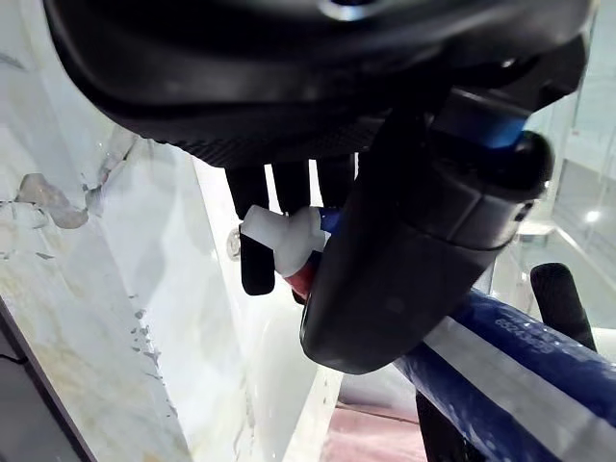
Tell me which of the spot at pixel 244,202 and the spot at pixel 200,341 is more distant from the lens. -> spot at pixel 200,341
Depth reading at the spot at pixel 166,281? I need it in mm. -> 201
is the camera less than 30 millimeters away from the spot at pixel 344,309 -> no
Looking at this photo, what's the depth of the spot at pixel 134,397? I need it in mm. -> 218
I want the one farther from the camera, the spot at pixel 72,330 or the spot at pixel 40,111. -> spot at pixel 72,330
Measure the straight-line distance from the spot at pixel 134,397 to the spot at pixel 200,341. I need it in mm. -> 59
